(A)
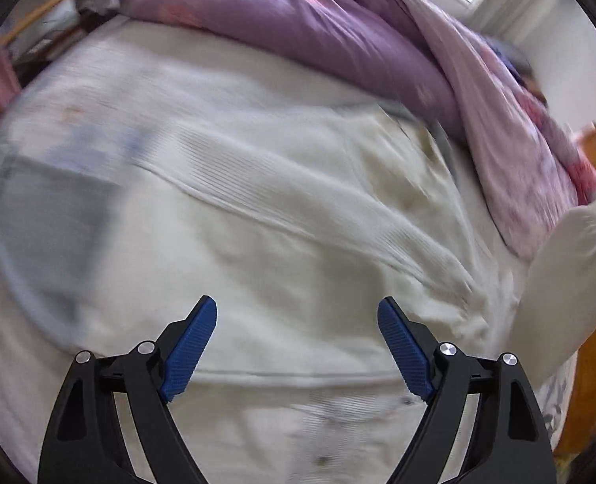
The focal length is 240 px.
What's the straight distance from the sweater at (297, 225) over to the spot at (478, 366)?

Approximately 17.0 cm.

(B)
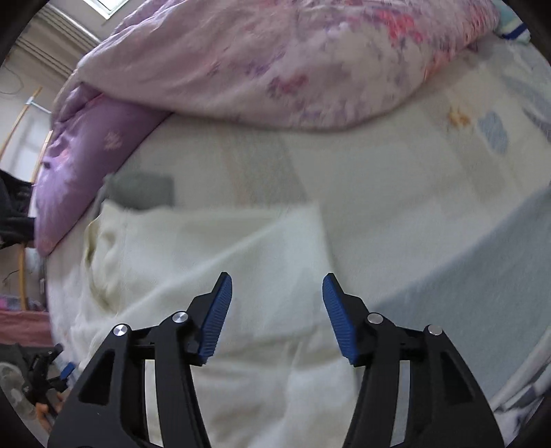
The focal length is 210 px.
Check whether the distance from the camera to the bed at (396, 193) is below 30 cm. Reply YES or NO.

YES.

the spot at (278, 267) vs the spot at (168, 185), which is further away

The spot at (168, 185).

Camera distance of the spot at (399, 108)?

Approximately 18.8 cm.

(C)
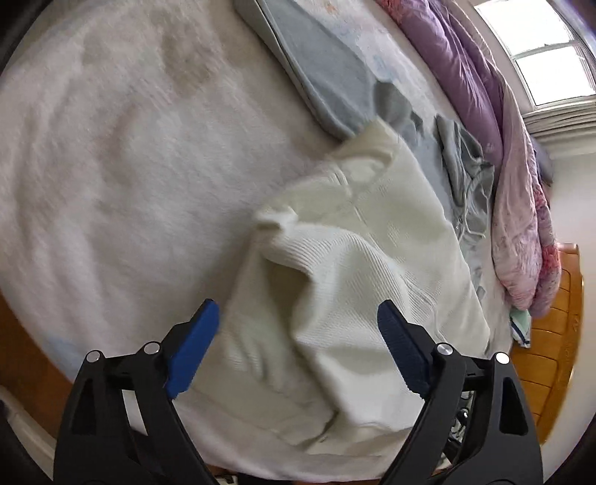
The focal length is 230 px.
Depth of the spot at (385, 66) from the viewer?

Approximately 28.2 cm.

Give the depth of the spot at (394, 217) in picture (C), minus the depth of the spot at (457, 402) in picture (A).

15.2 cm.

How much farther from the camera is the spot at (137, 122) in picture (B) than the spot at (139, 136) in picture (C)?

13.1 cm.

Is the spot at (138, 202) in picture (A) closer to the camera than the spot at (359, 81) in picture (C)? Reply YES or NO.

YES.

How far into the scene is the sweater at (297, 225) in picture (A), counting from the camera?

Approximately 20.5 cm.

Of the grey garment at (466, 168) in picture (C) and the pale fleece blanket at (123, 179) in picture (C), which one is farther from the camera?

The grey garment.

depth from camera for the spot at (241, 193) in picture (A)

Approximately 20.1 cm.

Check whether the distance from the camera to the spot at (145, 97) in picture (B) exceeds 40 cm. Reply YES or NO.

NO.

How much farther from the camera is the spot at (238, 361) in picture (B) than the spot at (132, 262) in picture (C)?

2.8 cm.

